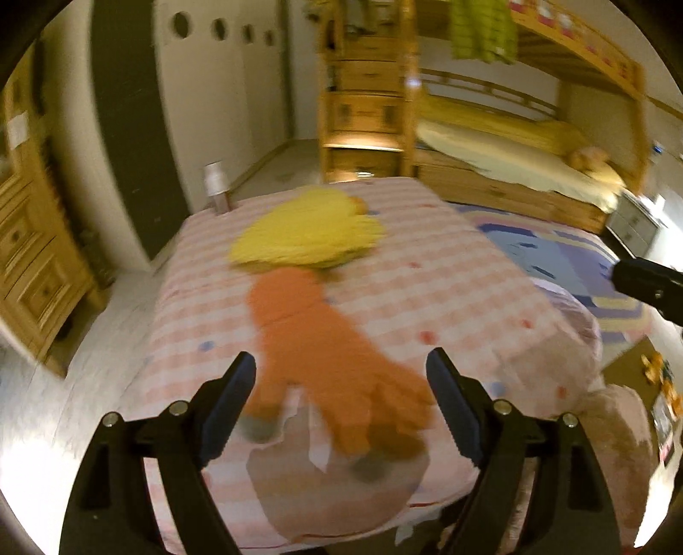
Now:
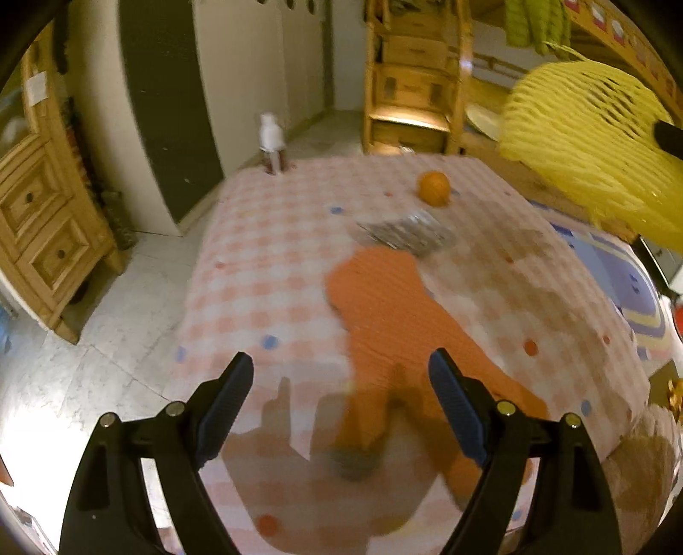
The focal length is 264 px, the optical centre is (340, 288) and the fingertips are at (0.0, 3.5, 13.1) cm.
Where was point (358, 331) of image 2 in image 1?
[266, 332]
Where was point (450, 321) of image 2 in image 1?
[342, 319]
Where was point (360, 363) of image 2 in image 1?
[266, 356]
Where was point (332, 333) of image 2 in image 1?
[250, 335]
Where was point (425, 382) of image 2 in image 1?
[314, 368]
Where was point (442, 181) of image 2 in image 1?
[360, 204]
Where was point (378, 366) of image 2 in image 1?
[278, 357]
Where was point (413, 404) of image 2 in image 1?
[305, 385]
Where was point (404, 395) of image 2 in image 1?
[298, 378]
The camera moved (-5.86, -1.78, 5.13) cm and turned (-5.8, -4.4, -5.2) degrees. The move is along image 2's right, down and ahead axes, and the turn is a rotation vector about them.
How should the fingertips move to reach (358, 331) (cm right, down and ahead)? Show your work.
In image 1: (266, 332)
Lens distortion: small
With the camera's turn undone = (266, 332) rotated by (5.8, 4.4, 5.2) degrees = (286, 299)
Shift in x = 286 - 358 = -72 px
Pixels from centre = 286 - 340 = -54 px
Depth = (focal length * move right - pixels from centre * move ahead) / shift = (264 * (-5.86) - (-54) * 5.13) / (-72) = (-1547.04 - (-277.02)) / (-72) = -1270.02 / (-72) = 17.6 cm
Right of the camera = (x - centre x) * depth / focal length = (358 - 340) * 17.6 / 264 = 1.2 cm
Down from the camera = (y - centre y) * depth / focal length = (331 - 288) * 17.6 / 264 = 2.9 cm
Offset = (right, down, depth) - fingertips = (1.2, 2.9, 17.6) - (0.0, 3.5, 13.1) = (1.2, -0.6, 4.5) cm
Between the fingers? no
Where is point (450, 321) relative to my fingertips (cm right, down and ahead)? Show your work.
In image 1: (342, 319)
Lens distortion: too large to triangulate
Estimated depth: about 17.2 cm
Right of the camera: about 7.7 cm
Down from the camera: about 2.3 cm
Offset = (right, down, depth) - fingertips = (7.7, 2.3, 17.2) - (0.0, 3.5, 13.1) = (7.7, -1.2, 4.1) cm
Between the fingers? no
